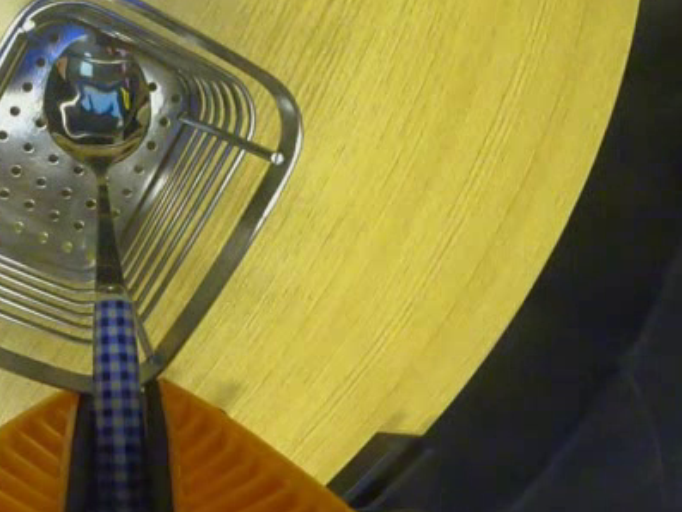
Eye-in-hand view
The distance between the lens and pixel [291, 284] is 283 millimetres.
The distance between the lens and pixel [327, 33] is 241 millimetres.
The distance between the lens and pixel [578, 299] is 422 millimetres.
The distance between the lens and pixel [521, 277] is 374 millimetres.
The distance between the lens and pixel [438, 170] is 303 millimetres.
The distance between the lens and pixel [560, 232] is 380 millimetres.
